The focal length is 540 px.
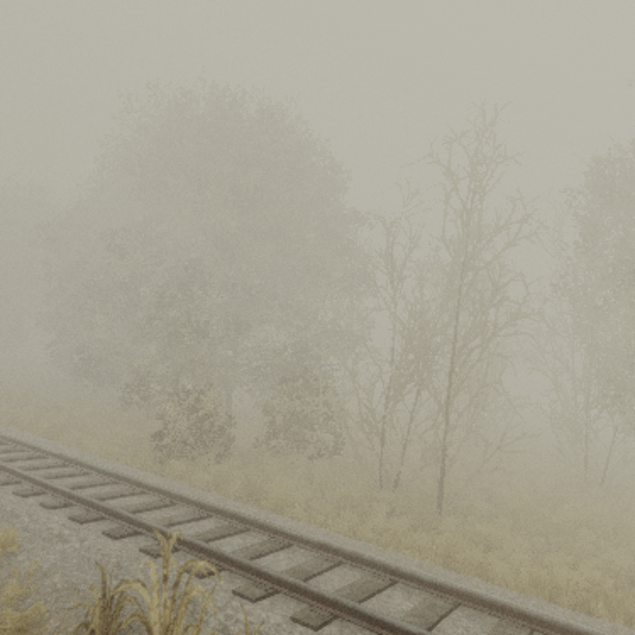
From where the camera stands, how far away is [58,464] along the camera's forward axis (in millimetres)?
13595

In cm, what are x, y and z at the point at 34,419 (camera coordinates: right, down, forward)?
(-1160, 402, 2367)

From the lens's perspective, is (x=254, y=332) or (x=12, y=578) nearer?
(x=12, y=578)

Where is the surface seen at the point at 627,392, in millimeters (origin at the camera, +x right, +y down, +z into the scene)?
(10640, 2473, 18295)

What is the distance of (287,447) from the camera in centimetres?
1972

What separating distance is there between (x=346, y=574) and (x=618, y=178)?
1720 cm

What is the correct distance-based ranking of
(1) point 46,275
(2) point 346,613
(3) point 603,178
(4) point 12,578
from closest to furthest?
(2) point 346,613 → (4) point 12,578 → (3) point 603,178 → (1) point 46,275

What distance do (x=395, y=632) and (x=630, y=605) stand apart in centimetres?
507

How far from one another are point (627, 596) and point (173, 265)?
24505mm

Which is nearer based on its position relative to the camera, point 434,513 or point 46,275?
point 434,513

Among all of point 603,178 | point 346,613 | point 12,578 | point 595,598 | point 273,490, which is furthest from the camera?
point 603,178

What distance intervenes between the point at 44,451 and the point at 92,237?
23005 millimetres

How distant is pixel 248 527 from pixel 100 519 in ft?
8.34

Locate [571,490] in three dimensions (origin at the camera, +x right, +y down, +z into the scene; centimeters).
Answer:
(781, 519, 1675)

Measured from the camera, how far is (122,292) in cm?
2683

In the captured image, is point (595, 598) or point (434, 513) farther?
point (434, 513)

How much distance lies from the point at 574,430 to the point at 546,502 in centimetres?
447

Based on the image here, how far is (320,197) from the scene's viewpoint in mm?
24874

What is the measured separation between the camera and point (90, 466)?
43.4 ft

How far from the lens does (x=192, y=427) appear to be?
17115mm

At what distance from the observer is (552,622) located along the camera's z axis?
23.0 ft
